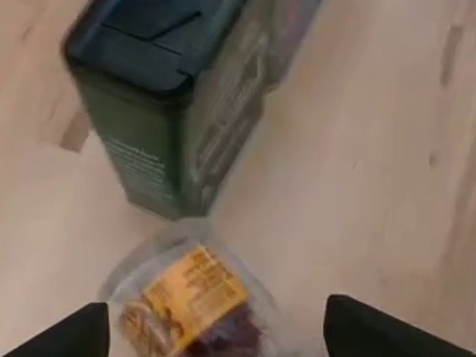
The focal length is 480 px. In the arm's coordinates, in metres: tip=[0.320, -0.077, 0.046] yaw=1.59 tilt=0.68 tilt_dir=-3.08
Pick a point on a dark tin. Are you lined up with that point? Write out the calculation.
Dark tin: pixel (185, 83)
Spot straight below the gripper: (216, 331)
Gap right in the image ≈ -0.006 m
Gap up in the image ≈ 0.045 m
Image right, in the arm's axes = (cos(yaw), sin(yaw)) = (cos(1.59), sin(1.59)) = (-0.019, 1.000)
Image up, in the arm's axes = (-sin(yaw), cos(yaw)) = (-1.000, -0.019)
Move = gap right * image right + gap up * image up = -0.006 * (-0.019, 1.000) + 0.045 * (-1.000, -0.019) = (-0.045, -0.007) m
Goal = tip + move = (0.320, -0.077) + (-0.045, -0.007) = (0.275, -0.084) m
Length of the move = sqrt((-0.045)^2 + (-0.007)^2) = 0.046 m
Lined up (within 0.02 m)? 0.046 >= 0.02, so no
